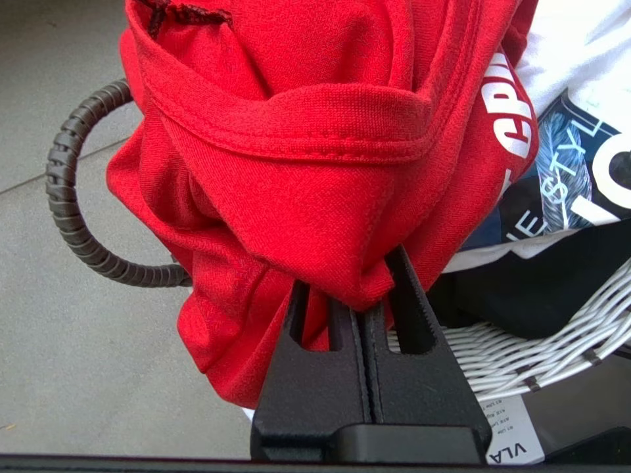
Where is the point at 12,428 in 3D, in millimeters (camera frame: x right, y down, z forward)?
(-486, 309, 668)

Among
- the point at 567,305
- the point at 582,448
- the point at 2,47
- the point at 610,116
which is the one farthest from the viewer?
the point at 2,47

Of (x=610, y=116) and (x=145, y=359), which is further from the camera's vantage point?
(x=145, y=359)

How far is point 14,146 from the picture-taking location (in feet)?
1.954

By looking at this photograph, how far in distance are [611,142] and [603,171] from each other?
0.017 metres

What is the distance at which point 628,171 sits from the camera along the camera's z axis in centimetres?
24.7

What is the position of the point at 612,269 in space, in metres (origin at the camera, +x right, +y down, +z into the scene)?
(0.202, 0.023, 0.292)

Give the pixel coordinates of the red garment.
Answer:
(311, 171)

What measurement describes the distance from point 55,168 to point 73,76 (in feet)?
1.588

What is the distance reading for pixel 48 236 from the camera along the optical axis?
2.040 feet

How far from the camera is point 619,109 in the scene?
9.65 inches

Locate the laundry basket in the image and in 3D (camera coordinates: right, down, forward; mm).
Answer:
(580, 334), at (184, 68, 297)

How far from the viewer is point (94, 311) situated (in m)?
0.646

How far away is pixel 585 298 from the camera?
30.0cm

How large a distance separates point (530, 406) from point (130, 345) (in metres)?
0.555

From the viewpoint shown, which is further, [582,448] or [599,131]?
[582,448]

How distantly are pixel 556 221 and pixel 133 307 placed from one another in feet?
1.943

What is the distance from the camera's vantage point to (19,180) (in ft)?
1.982

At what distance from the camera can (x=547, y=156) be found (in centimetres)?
24.8
